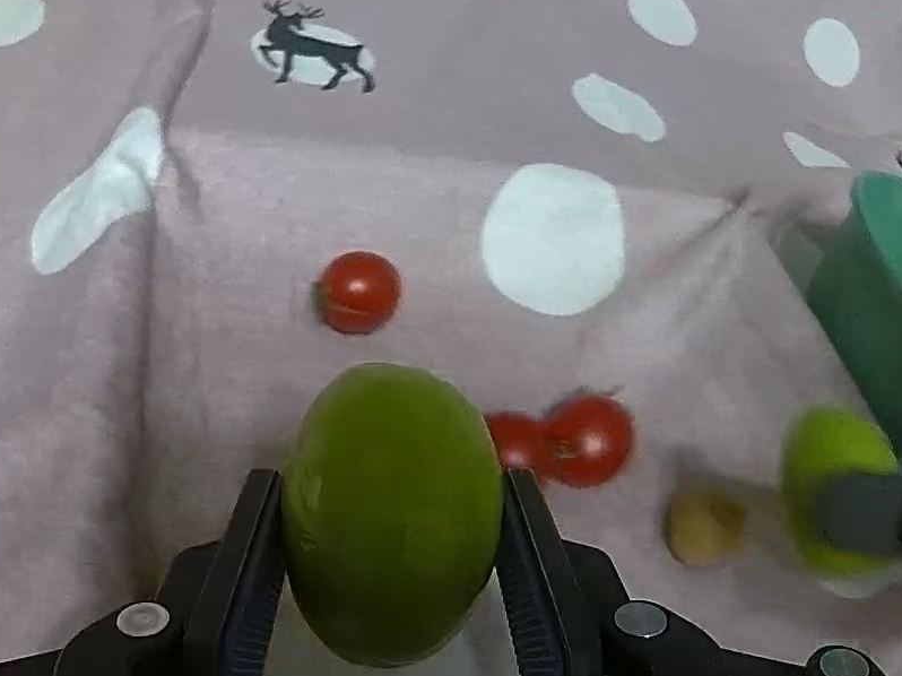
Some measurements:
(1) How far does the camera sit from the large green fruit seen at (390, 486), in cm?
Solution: About 10 centimetres.
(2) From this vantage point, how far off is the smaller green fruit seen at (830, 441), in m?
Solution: About 0.14 metres.
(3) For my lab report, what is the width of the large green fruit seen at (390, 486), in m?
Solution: About 0.03 metres.
